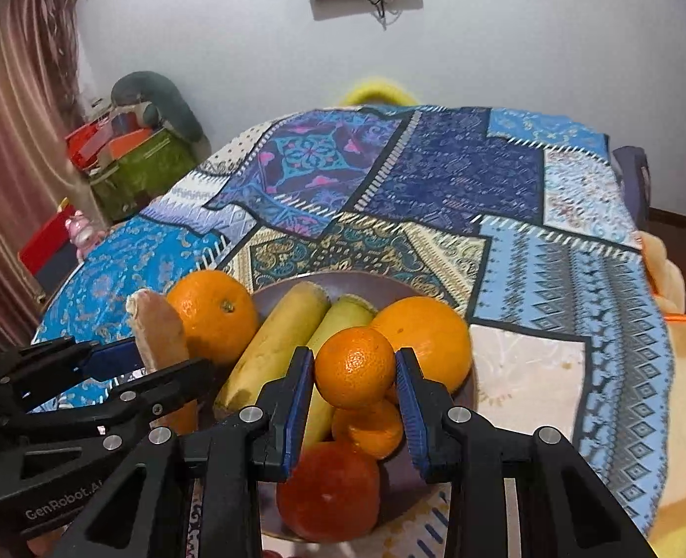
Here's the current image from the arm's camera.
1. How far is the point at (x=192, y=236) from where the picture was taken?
13.3 inches
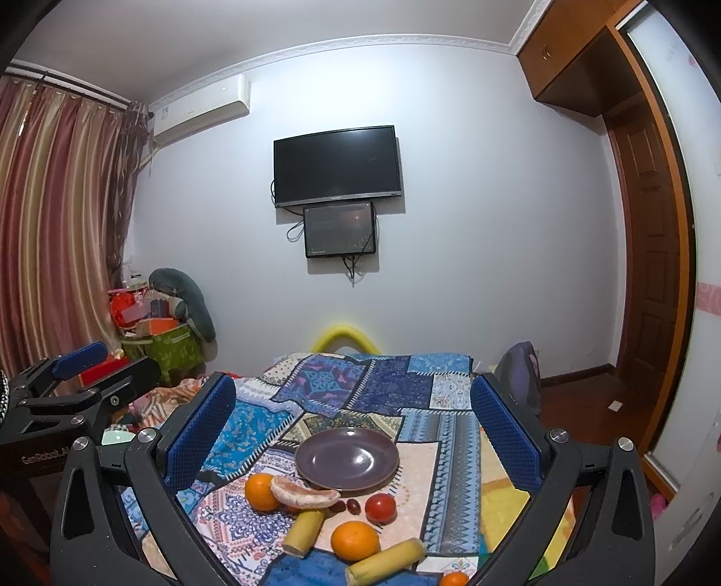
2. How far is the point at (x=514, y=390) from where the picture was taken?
51.0 inches
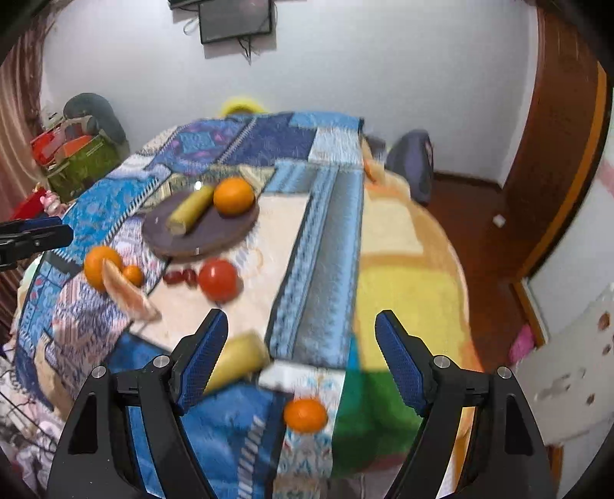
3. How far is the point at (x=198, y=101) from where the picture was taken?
44.5 inches
